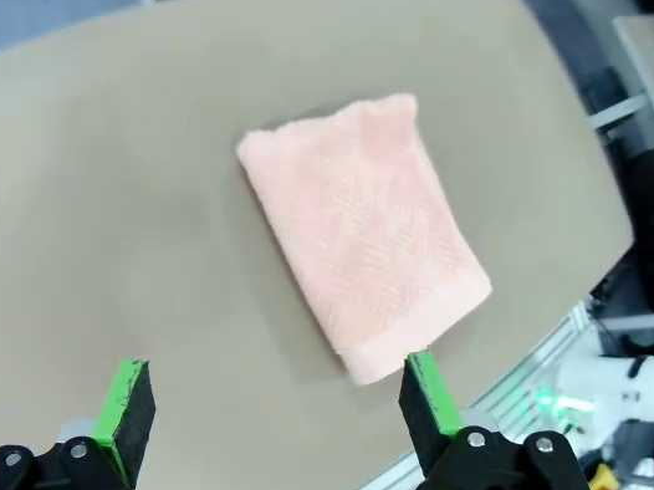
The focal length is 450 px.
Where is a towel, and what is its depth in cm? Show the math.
Location: (388, 272)
Edge pixels: (322, 119), (427, 346)
Size in pixels = sqrt((427 - 322)^2 + (346 - 119)^2) = 250 px
Real size ≈ 24.8 cm
Distance from the camera = focal length * real size / size in pixels = 450 * 24.8 / 250 = 44.6 cm
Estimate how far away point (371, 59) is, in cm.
55.0
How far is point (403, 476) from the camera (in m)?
0.605
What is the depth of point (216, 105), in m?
0.471
